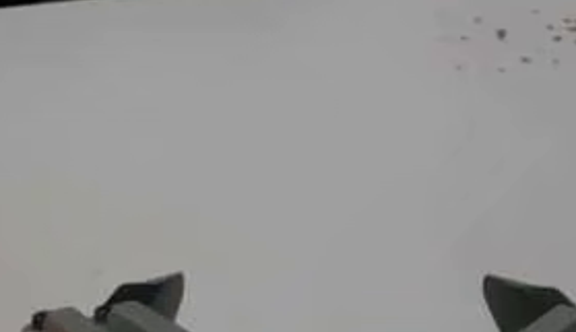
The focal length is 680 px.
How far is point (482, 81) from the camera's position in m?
0.47

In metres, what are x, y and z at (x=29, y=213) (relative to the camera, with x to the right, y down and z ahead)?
(-0.162, 0.029, 0.431)

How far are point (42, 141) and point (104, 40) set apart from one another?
151 mm

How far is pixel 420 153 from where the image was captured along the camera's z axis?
0.42 meters

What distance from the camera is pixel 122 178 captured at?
44.6 centimetres

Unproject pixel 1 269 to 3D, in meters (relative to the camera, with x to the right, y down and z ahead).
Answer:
(-0.165, 0.059, 0.396)

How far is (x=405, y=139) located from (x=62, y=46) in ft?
1.12

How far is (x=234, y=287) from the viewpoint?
1.177 ft

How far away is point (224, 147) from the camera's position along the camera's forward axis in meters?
0.46

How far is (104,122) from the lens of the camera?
500 millimetres

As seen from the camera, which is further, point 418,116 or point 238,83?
point 238,83

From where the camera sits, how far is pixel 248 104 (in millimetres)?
493

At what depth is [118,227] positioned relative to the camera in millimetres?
408

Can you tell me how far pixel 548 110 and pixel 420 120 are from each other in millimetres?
83

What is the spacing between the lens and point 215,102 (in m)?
0.50

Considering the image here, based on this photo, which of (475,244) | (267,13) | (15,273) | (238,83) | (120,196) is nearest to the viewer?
(475,244)

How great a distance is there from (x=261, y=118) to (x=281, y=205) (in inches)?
3.69

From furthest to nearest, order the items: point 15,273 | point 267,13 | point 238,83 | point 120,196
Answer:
point 267,13 > point 238,83 > point 120,196 > point 15,273

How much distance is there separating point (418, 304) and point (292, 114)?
186 millimetres

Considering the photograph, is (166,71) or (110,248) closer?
(110,248)

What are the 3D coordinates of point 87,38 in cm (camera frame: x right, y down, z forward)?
(-18.3, -11.7, 61.3)

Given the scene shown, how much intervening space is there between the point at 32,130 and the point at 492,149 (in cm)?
33.1

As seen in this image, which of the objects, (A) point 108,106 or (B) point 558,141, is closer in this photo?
(B) point 558,141
